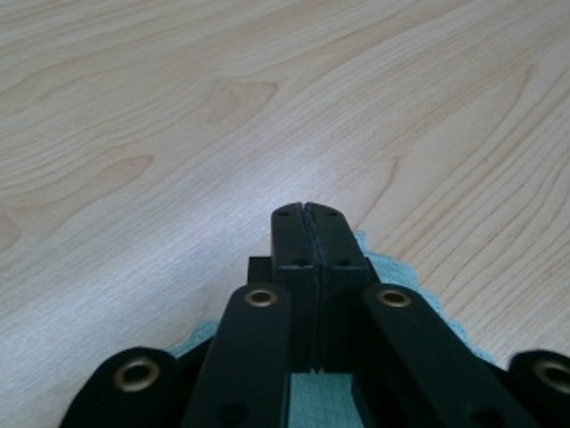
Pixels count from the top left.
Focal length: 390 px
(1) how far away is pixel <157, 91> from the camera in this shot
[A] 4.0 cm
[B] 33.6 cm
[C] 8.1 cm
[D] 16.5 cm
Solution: D
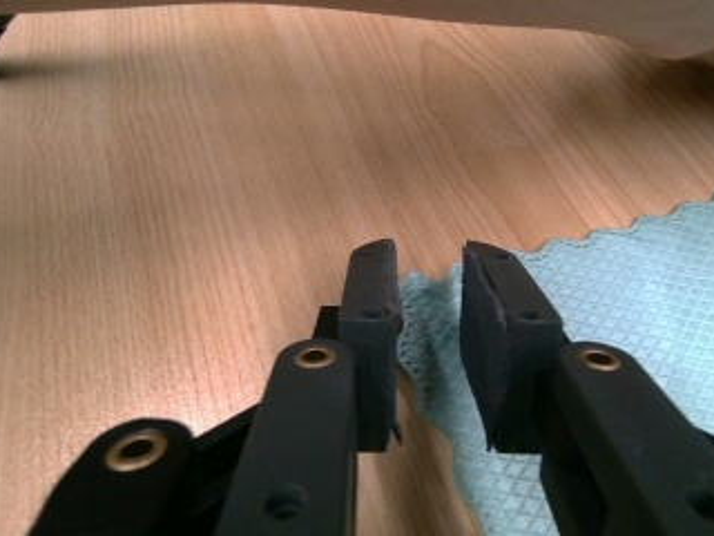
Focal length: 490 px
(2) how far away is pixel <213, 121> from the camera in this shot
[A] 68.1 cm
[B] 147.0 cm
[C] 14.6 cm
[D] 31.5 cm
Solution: C
